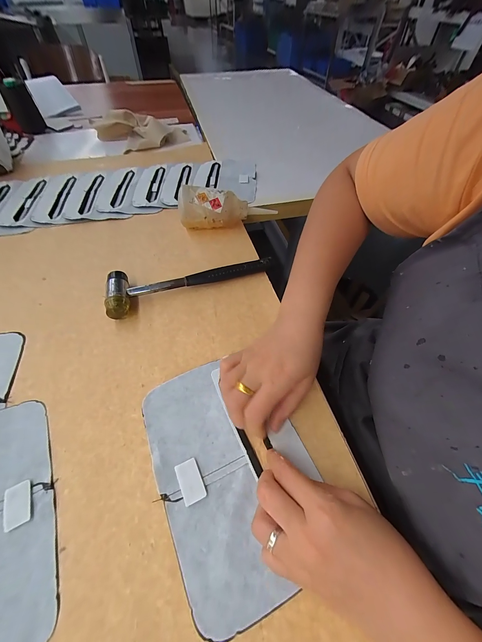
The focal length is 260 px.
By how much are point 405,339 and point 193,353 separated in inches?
8.49

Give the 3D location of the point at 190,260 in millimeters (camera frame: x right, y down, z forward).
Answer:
(-81, -96, 407)

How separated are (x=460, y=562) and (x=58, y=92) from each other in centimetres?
132.8

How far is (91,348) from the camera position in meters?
0.310

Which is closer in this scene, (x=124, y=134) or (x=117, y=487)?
(x=117, y=487)

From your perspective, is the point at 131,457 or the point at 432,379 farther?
the point at 131,457

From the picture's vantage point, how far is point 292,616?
0.587 ft

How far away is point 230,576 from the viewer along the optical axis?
0.622 feet

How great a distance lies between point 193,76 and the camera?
103.0 centimetres

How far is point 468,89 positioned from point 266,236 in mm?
729

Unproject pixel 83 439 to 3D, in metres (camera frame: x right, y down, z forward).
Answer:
(-0.155, 0.116, 0.251)

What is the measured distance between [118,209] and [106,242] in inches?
3.73

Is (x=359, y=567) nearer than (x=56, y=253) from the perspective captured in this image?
Yes

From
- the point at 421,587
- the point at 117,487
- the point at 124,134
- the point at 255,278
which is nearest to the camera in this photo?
the point at 421,587

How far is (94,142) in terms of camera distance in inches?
26.95

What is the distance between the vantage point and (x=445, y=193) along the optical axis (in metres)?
0.202

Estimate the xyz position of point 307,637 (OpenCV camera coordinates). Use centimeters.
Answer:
(4.5, 21.4, 17.2)

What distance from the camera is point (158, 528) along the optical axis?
21.0cm

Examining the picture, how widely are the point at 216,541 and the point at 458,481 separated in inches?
6.95

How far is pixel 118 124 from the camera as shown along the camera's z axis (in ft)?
2.243

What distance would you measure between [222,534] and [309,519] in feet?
0.259

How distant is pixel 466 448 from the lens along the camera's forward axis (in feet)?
0.518

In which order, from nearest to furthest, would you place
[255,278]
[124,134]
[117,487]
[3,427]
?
[117,487] → [3,427] → [255,278] → [124,134]
